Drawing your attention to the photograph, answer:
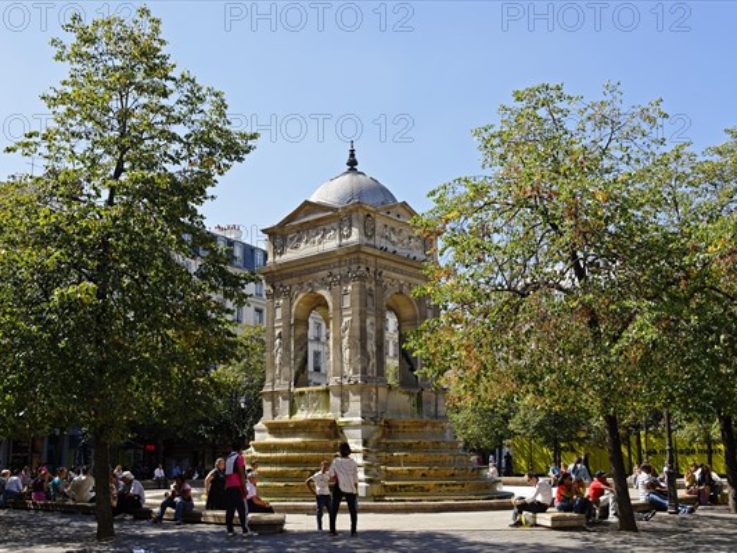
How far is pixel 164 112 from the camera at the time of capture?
15941mm

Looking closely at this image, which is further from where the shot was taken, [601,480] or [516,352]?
[601,480]

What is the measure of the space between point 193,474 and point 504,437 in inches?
722

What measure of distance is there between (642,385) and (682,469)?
121ft

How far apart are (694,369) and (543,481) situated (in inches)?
170

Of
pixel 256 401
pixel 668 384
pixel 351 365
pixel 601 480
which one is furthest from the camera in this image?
pixel 256 401

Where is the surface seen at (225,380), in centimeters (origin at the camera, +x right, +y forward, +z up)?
(-288, 1743, -209)

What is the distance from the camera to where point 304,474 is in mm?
22407

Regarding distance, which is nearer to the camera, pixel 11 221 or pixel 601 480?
pixel 11 221

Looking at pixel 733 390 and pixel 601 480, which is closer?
pixel 733 390

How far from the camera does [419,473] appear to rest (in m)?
22.3

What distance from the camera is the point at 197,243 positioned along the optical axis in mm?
15752

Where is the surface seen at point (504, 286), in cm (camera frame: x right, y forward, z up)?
(244, 1560, -17)

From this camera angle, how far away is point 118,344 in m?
14.5

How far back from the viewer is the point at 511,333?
1504cm

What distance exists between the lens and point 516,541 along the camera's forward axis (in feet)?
46.7

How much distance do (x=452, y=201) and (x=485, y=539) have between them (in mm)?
5953

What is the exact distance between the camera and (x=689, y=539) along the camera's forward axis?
14.7 metres

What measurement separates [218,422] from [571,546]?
1439 inches

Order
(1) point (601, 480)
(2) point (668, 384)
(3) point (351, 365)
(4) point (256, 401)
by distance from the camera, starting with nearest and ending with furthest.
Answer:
(2) point (668, 384) → (1) point (601, 480) → (3) point (351, 365) → (4) point (256, 401)

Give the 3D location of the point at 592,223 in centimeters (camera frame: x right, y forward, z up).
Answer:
(365, 1422, 86)

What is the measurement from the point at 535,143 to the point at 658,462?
120 ft

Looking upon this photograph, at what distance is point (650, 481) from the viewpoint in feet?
64.8
